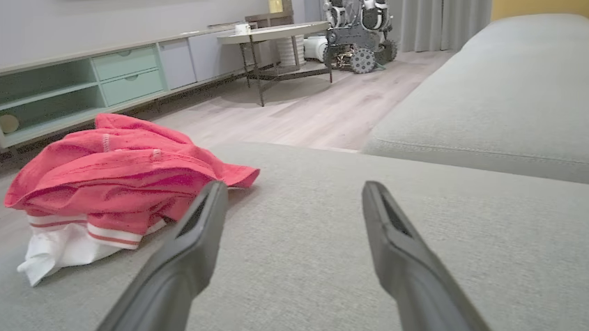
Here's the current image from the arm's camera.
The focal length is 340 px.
> Please identify which of pixel (350, 273) and pixel (512, 35) is nearest the camera. Reply in plain English.
Out of pixel (350, 273) and pixel (512, 35), closest to the camera is pixel (350, 273).
> What is the Euclidean distance between pixel (344, 192) and pixel (350, 273)? Reply in plain English.
The distance separating pixel (344, 192) and pixel (350, 273) is roughly 13.1 centimeters.
> the depth at pixel (465, 118)? Reply in plain English.
The depth of pixel (465, 118) is 63.0 centimeters.
> Of pixel (396, 150) and pixel (461, 220), which sits deeper in the scene? Reply in plain English.
Of pixel (396, 150) and pixel (461, 220), the camera is farther from pixel (396, 150).
> distance camera pixel (532, 30)
Reply in plain English.
Pixel (532, 30) has a depth from the camera of 155.0 centimeters.
> Depth estimate for pixel (344, 192), please. Reply in plain English.
From where the picture was taken, pixel (344, 192) is about 39.5 centimeters away.
